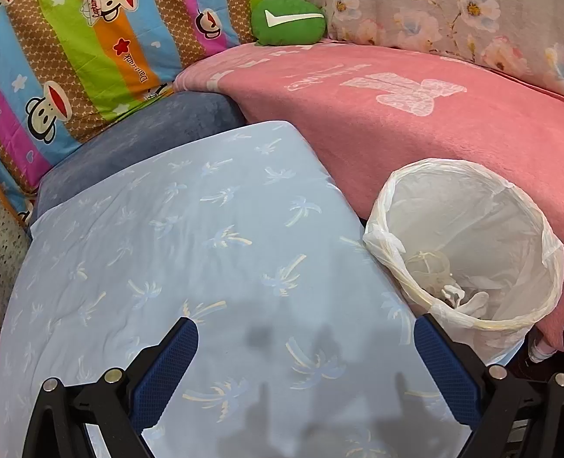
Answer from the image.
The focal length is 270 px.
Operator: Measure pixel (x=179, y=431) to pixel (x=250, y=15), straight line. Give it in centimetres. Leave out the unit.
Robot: 144.0
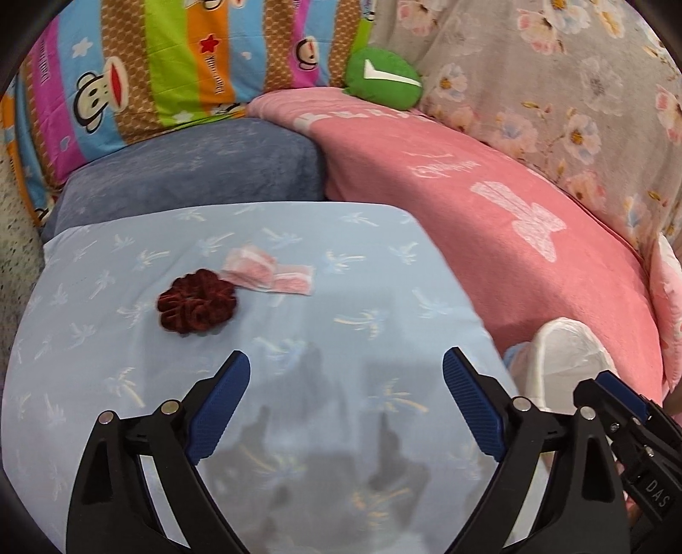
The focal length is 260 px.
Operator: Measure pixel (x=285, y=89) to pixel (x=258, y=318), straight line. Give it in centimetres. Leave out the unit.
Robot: 94.1
